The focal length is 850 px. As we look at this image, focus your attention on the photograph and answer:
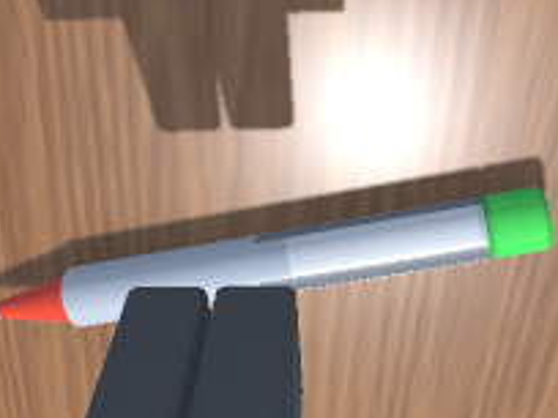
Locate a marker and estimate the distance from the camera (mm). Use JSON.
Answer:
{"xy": [302, 258], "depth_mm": 157}

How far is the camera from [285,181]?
16.0cm

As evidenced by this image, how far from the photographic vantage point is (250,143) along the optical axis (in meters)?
0.156

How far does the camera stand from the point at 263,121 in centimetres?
15.3

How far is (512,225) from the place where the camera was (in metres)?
0.150

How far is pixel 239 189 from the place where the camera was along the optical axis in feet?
0.532
